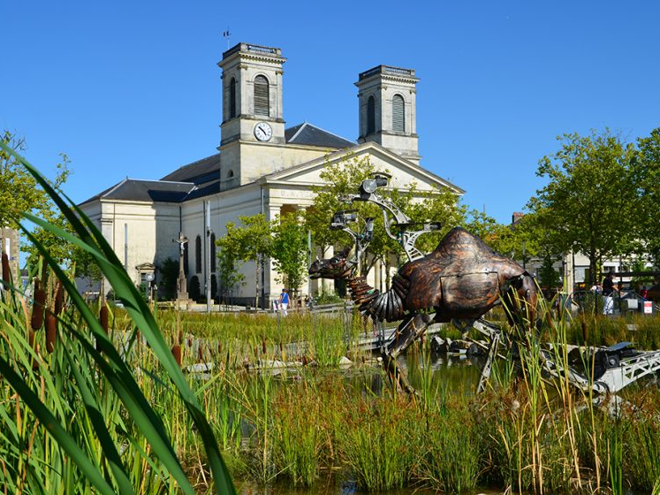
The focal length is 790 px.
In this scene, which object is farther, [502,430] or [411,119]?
[411,119]

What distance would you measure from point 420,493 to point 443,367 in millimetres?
8426

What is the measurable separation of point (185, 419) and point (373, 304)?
149 inches

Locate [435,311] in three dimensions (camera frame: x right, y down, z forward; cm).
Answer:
(110, 67, 823)

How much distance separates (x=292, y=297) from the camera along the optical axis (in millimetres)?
42234

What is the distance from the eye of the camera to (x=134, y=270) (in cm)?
5952

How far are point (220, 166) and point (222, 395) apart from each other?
52.4 metres

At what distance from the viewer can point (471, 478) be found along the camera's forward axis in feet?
17.8

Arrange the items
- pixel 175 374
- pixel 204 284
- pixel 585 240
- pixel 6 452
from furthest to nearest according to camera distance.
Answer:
pixel 204 284, pixel 585 240, pixel 6 452, pixel 175 374

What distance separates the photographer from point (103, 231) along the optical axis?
57121 millimetres

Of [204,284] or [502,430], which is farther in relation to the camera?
[204,284]

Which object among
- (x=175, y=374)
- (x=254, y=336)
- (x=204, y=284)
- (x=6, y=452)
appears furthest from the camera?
(x=204, y=284)

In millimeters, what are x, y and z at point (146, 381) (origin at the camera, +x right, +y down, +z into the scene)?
(-1143, 832, 4895)

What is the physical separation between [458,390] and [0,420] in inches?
165

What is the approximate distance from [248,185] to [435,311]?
4287 centimetres

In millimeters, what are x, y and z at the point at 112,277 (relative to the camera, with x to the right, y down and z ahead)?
(-273, 37, 989)

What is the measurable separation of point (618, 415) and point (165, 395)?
2924 mm

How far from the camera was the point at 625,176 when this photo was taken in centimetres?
3428

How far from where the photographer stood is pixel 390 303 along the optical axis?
327 inches

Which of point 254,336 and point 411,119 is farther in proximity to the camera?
point 411,119

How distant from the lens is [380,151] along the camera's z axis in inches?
2043

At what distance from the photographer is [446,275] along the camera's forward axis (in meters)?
7.95

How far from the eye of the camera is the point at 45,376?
1906 mm
